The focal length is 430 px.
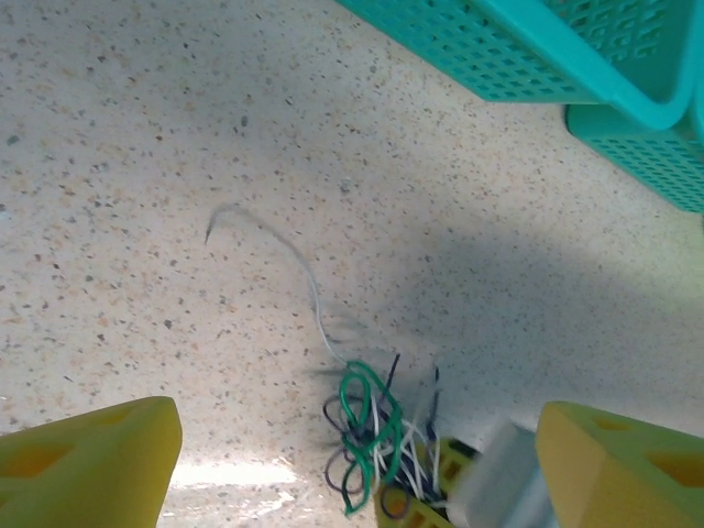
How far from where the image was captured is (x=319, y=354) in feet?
0.785

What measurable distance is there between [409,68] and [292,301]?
6.19 inches

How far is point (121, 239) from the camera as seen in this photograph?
0.189 meters

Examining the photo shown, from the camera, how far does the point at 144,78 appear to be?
19.0 centimetres

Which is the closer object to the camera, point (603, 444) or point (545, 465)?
point (603, 444)

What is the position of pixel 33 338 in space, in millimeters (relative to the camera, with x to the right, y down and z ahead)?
(-132, 31, 175)

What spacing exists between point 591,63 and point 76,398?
0.261 meters

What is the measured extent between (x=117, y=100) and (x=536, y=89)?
0.211 m

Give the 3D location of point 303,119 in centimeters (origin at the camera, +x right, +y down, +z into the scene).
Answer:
(-2.6, -7.7, 22.8)

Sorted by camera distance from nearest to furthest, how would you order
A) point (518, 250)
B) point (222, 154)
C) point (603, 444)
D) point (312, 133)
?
point (603, 444) < point (222, 154) < point (312, 133) < point (518, 250)

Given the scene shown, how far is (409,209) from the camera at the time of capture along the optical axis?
0.264 metres

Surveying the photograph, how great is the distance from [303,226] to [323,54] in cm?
9.4

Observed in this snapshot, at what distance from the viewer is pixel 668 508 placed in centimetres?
5.6

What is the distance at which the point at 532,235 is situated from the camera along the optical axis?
1.053ft

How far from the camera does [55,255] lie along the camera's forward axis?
17.8cm

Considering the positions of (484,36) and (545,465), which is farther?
(484,36)

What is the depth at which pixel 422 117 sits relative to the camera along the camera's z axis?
0.266m
